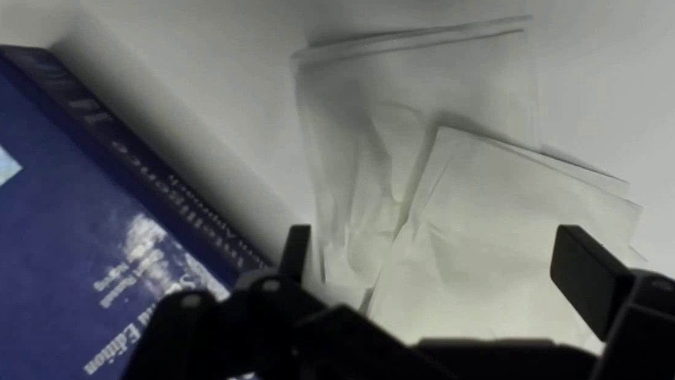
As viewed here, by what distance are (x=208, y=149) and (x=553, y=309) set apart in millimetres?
187

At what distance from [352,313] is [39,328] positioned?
0.493 feet

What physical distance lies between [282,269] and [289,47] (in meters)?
0.113

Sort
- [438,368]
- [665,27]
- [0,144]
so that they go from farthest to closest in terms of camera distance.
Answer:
[665,27] > [0,144] > [438,368]

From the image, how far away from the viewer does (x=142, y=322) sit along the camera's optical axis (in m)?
0.182

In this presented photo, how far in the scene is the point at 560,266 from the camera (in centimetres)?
15.5

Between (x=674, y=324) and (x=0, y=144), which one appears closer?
(x=674, y=324)

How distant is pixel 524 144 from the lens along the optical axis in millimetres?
209

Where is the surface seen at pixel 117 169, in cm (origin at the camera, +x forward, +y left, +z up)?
(17.6, 8.5, 0.8)

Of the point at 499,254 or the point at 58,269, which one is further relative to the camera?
the point at 499,254

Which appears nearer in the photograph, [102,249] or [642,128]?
[102,249]

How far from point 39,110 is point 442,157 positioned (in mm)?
163

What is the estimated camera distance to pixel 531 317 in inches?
8.73

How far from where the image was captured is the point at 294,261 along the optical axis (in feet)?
0.428

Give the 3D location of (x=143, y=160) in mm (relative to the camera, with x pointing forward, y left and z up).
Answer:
(197, 85, 13)

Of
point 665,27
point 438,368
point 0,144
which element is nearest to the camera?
point 438,368

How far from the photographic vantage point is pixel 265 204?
0.722 feet

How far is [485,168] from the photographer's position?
0.205m

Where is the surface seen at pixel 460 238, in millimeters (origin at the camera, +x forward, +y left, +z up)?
(212, -59, -23)

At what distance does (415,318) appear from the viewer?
220 millimetres

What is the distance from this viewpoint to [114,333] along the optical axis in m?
0.182

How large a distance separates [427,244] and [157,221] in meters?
0.119

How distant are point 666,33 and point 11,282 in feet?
0.973
